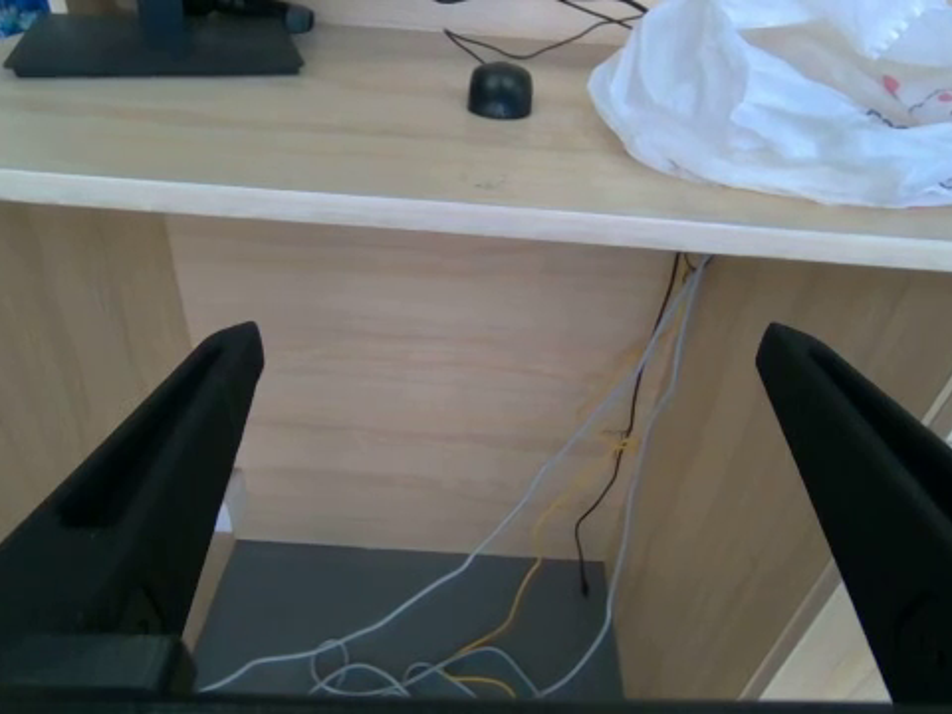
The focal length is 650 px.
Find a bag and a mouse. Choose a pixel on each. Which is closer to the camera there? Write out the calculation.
Bag: pixel (822, 100), depth ≈ 34.7 cm
Mouse: pixel (500, 88), depth ≈ 51.9 cm
Depths: 34.7 < 51.9
Closer: bag
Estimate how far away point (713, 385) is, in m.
0.857
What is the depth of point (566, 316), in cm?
98.6
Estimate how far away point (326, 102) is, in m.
0.525
